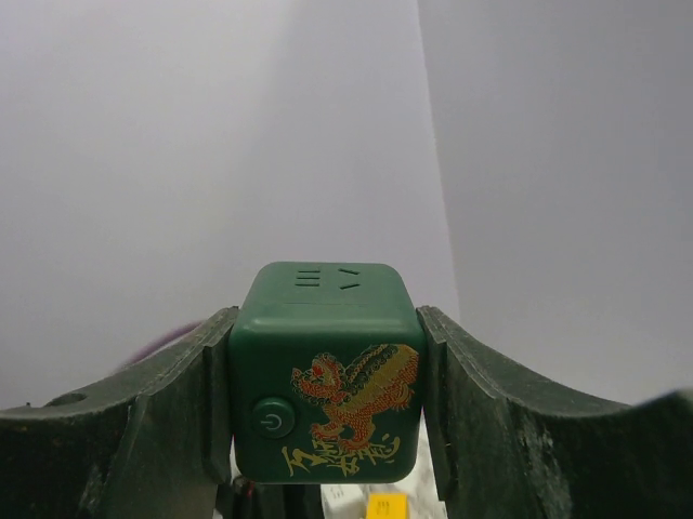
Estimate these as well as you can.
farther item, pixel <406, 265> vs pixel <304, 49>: pixel <406, 265>
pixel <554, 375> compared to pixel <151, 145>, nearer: pixel <151, 145>
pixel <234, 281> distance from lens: 744mm
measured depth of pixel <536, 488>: 61mm
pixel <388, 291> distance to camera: 137mm
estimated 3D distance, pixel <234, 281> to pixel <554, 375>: 615mm
